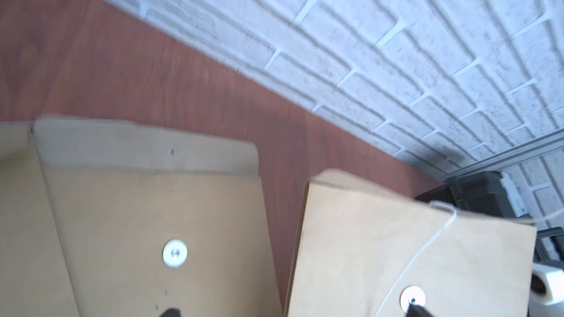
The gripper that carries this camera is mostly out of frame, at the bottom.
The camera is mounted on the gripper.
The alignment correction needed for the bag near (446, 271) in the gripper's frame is 12.7 cm right and 7.6 cm down.
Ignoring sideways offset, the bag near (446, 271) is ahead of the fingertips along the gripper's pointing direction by 9.1 cm.
